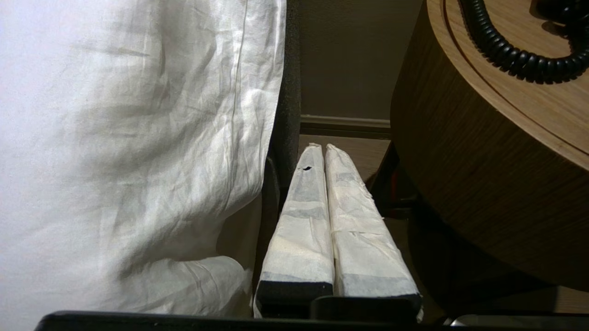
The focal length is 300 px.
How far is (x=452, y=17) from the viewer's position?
27.0cm

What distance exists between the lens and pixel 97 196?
0.150 m

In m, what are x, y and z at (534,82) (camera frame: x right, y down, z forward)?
(0.186, -0.072, 0.237)

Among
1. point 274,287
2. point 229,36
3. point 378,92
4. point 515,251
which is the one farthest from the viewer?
point 378,92

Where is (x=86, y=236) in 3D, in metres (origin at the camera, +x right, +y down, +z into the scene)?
(-0.105, 0.031, 0.145)

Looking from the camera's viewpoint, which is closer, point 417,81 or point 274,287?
point 274,287

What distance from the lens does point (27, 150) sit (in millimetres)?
139

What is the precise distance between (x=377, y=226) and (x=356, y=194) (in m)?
0.015

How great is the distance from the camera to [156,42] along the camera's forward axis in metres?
0.175

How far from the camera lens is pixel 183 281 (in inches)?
7.56

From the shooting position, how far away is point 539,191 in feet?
0.760

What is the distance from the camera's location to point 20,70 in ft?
0.479

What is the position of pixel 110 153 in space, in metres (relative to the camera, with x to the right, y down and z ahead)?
(-0.101, -0.010, 0.157)

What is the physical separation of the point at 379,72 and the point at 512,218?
583mm

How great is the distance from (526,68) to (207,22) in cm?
24.8

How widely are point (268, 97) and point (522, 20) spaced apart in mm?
242

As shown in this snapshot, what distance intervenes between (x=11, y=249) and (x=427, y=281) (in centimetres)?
85.7

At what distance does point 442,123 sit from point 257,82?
176mm

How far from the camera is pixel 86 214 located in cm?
14.6

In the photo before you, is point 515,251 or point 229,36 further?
point 515,251

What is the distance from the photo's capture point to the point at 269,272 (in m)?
0.074

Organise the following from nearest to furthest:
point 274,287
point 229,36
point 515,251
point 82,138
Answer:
point 274,287, point 82,138, point 229,36, point 515,251

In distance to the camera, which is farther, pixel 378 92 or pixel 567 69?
pixel 378 92
